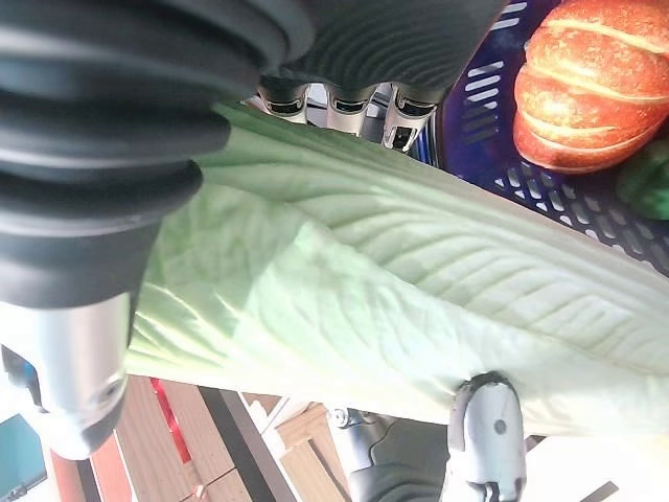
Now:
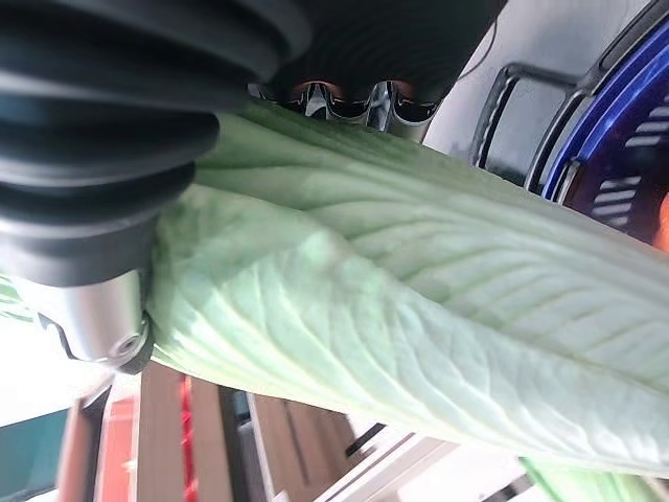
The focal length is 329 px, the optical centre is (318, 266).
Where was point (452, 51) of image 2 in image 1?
on the gripper
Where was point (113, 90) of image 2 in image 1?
on the gripper
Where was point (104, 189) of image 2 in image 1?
on the gripper
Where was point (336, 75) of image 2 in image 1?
on the gripper
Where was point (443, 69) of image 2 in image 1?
on the gripper
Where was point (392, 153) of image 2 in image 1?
moved
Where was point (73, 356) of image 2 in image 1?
on the gripper
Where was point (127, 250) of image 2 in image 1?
on the gripper
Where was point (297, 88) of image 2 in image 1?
on the gripper
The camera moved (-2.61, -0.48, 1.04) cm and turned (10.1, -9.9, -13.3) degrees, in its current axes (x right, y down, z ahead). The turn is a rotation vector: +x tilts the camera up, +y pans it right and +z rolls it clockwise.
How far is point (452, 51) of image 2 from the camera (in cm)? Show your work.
Same point in image 1: it moves with the camera, so can't triangulate
Depth: about 7.3 cm
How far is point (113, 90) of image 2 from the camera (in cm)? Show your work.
Same point in image 1: it moves with the camera, so can't triangulate
Depth: about 4.4 cm
